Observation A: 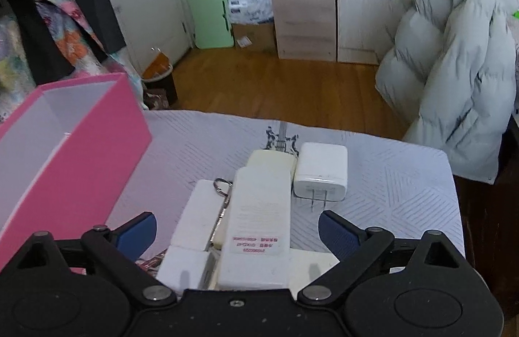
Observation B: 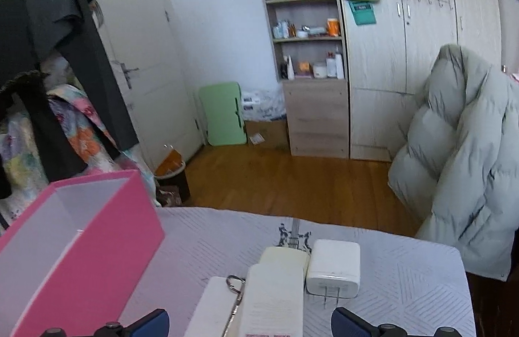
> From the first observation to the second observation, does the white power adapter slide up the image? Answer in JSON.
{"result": "no"}
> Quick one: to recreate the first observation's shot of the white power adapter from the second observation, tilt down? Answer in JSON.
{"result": "yes"}
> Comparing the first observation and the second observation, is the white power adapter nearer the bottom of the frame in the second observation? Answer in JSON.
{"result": "yes"}
